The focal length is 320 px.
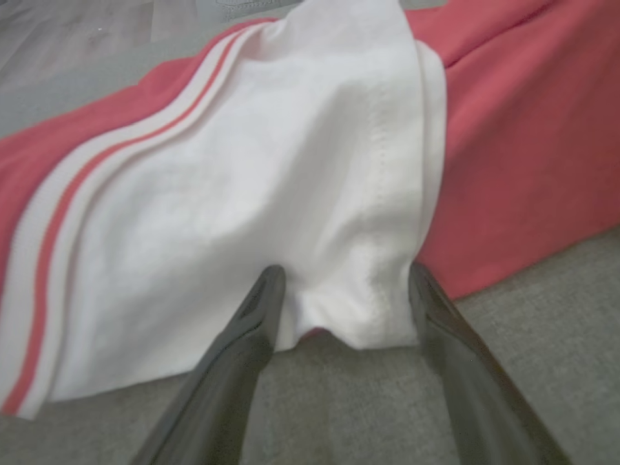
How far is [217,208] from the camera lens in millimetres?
96

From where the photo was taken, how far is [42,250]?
0.303 ft

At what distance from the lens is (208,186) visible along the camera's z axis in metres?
0.10

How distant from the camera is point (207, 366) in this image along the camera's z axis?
0.222 ft

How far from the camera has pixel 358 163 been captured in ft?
0.30

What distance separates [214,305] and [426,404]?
0.228 feet

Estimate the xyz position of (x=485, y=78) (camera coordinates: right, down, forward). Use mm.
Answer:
(50, -44, 86)

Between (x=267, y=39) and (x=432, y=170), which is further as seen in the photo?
(x=267, y=39)

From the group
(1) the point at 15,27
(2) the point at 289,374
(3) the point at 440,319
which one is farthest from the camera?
(1) the point at 15,27

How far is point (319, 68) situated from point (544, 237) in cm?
9.1

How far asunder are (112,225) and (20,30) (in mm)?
2733

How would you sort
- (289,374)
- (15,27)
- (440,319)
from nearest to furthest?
1. (440,319)
2. (289,374)
3. (15,27)

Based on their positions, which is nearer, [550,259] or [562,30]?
[562,30]

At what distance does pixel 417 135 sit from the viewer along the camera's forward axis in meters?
0.09

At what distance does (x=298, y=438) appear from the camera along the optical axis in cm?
8.5

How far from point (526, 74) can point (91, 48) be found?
1.94m

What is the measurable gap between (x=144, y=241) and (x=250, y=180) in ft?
0.11

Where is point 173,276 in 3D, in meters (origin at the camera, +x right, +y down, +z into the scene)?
(-0.038, 0.012, 0.093)

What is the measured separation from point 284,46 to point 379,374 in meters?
0.11

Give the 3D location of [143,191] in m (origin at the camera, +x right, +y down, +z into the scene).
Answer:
(-0.049, -0.012, 0.098)

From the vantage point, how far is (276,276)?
3.67 inches

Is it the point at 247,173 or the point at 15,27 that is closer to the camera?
the point at 247,173

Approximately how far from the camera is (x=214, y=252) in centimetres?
9.3
